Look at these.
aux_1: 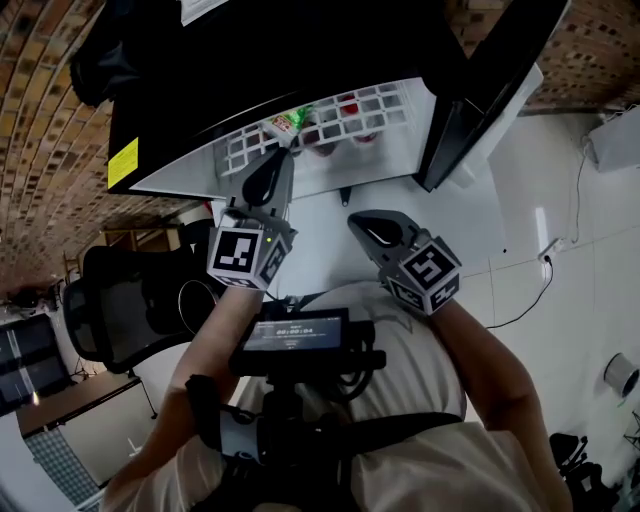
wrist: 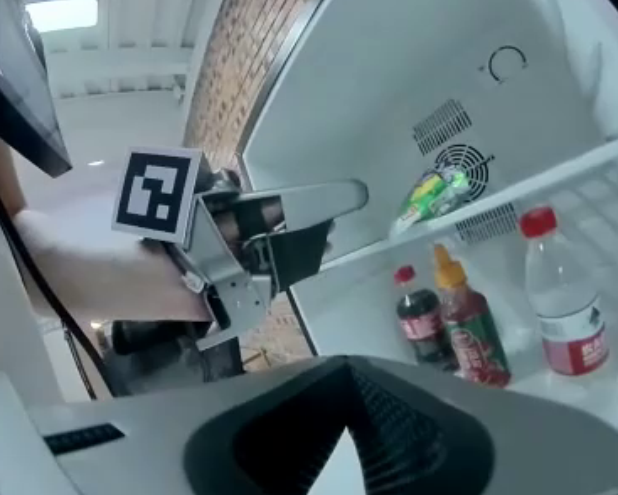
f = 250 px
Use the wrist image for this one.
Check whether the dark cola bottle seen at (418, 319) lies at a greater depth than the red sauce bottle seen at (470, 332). yes
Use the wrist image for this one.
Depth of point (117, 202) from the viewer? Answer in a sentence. I'd estimate 16.0 centimeters.
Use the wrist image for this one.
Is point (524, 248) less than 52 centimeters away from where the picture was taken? yes
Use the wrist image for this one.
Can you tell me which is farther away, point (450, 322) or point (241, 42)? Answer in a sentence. Point (241, 42) is the farther one.
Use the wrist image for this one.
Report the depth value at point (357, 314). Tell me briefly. Maybe 37.5 centimeters.
